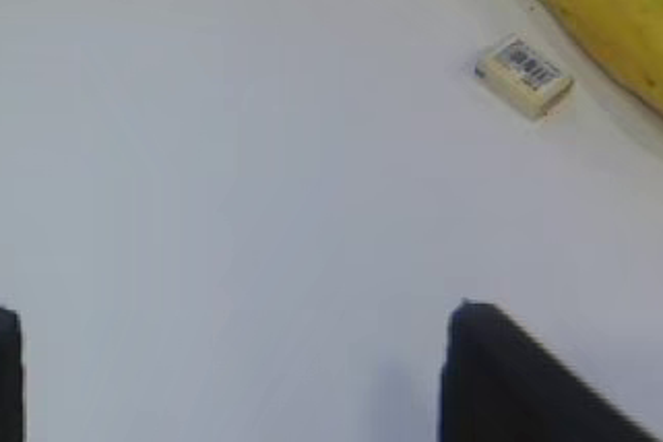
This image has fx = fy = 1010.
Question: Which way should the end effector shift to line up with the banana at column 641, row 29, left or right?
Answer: That's right.

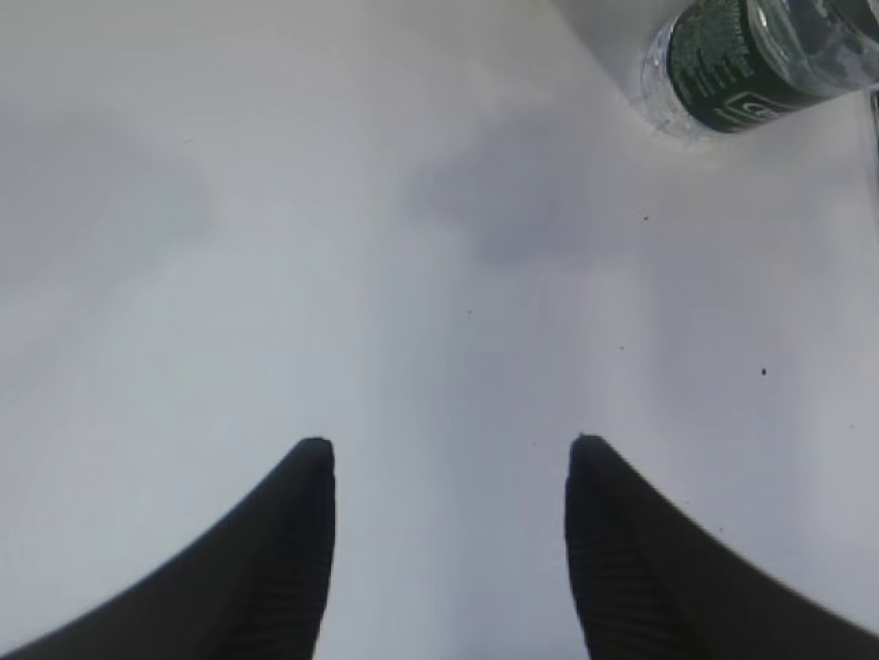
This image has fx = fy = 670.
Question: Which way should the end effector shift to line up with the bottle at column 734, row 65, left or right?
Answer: That's right.

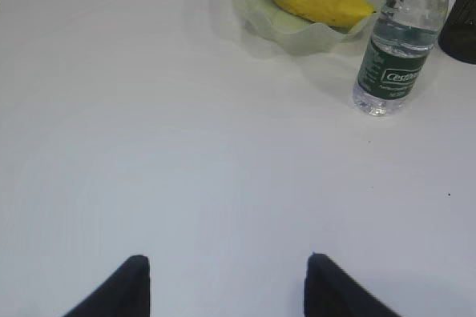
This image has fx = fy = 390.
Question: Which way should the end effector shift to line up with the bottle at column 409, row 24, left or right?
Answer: That's right.

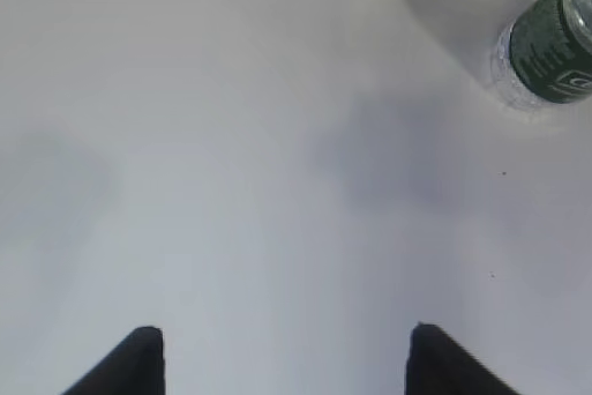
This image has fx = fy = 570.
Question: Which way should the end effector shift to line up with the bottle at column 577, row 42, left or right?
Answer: That's right.

